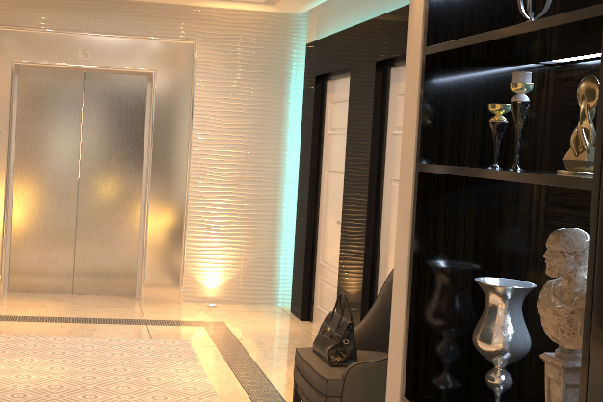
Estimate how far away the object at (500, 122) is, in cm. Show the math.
Edges: (513, 71), (499, 169)
Actual size ≈ 36.0 cm
Apparent size = √((513 − 499)² + (169 − 71)²) = 99 px
Focal length ≈ 850 px
Distance from the camera = focal length × actual size ÷ apparent size = 850 × 36.0 ÷ 99 = 309.1 cm
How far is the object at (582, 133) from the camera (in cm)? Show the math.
Edges: (594, 76), (572, 174)
Actual size ≈ 32.1 cm
Apparent size = √((594 − 572)² + (174 − 76)²) = 100 px
Distance from the camera = focal length × actual size ÷ apparent size = 850 × 32.1 ÷ 100 = 272.9 cm
